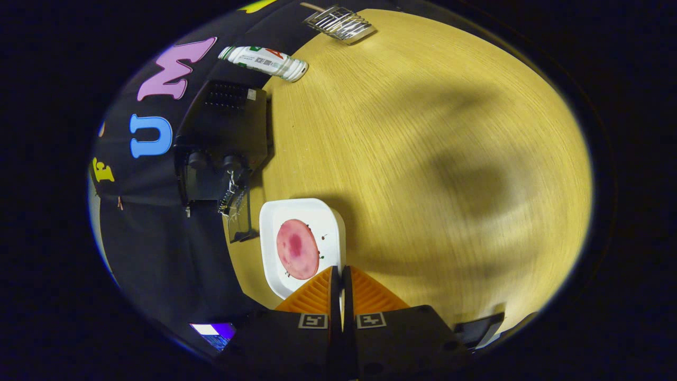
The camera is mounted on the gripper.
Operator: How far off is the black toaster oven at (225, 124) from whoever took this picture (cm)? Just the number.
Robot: 23.4
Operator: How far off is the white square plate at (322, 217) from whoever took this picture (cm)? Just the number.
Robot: 18.3
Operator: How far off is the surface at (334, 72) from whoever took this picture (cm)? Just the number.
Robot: 19.8
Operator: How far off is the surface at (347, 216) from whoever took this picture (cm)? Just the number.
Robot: 19.9
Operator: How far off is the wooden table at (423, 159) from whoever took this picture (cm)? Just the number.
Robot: 13.7
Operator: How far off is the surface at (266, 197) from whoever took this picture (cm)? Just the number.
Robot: 34.2
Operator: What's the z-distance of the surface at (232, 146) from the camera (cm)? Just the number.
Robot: 24.0
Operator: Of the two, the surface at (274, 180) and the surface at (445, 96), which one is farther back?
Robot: surface at (274, 180)
